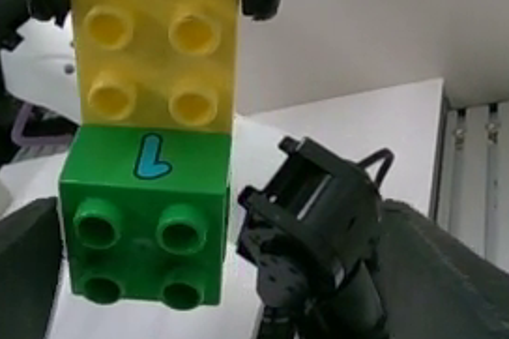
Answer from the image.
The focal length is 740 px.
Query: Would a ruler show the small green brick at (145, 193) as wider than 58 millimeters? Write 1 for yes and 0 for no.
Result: 0
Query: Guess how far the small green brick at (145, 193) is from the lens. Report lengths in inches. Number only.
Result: 5
